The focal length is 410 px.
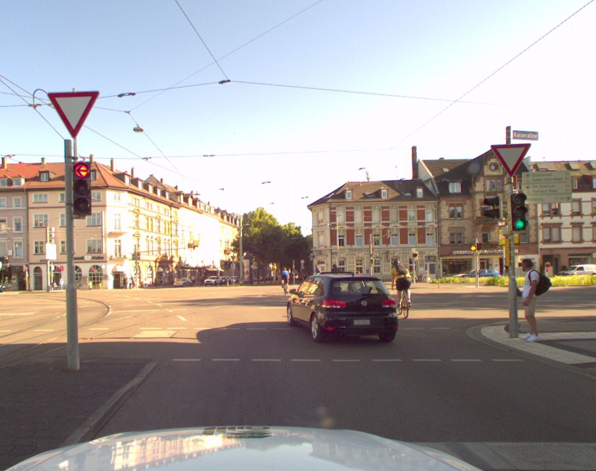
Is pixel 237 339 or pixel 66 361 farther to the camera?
pixel 237 339

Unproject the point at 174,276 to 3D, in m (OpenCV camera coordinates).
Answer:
(-22.60, 7.21, 71.17)

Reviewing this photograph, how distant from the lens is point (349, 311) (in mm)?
8251

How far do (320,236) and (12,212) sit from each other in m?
44.2

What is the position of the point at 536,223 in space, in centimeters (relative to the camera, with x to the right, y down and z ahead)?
(3230, -123, 6370)

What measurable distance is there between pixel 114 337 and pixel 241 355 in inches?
130

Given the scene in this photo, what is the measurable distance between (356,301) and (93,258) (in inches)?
2154

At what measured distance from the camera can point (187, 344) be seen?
8050 millimetres

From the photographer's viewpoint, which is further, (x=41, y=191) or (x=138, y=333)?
(x=41, y=191)

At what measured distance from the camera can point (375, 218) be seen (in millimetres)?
60592

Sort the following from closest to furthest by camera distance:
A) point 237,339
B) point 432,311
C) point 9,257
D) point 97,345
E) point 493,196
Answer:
point 97,345 < point 237,339 < point 493,196 < point 432,311 < point 9,257

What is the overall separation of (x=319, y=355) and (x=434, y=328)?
497 centimetres

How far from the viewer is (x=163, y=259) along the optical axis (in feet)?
219

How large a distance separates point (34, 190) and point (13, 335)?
5478 centimetres

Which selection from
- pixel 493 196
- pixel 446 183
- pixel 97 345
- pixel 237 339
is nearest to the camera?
pixel 97 345

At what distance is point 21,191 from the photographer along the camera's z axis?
175ft

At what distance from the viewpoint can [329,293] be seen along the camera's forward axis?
8472 mm

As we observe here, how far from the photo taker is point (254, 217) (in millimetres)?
69183

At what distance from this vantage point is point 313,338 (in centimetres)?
909

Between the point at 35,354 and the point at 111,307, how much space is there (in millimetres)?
11028

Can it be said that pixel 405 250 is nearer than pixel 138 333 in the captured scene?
No

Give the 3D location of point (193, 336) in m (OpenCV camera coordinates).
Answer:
(-2.43, 2.29, 8.97)

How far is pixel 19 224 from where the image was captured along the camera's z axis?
174 ft
